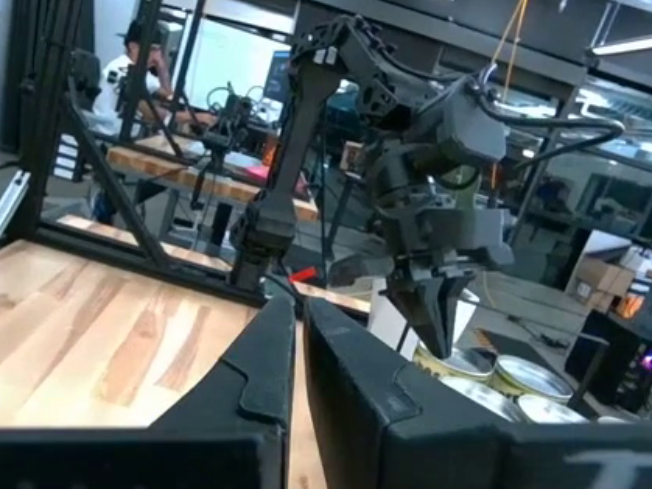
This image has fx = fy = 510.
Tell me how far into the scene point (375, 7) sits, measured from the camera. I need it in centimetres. 469.7
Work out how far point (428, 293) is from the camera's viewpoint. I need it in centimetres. 44.6
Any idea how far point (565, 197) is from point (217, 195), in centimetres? 468.5
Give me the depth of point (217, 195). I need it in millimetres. 1827
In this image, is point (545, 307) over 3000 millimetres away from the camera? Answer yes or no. Yes.
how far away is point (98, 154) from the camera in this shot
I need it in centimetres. 73.5
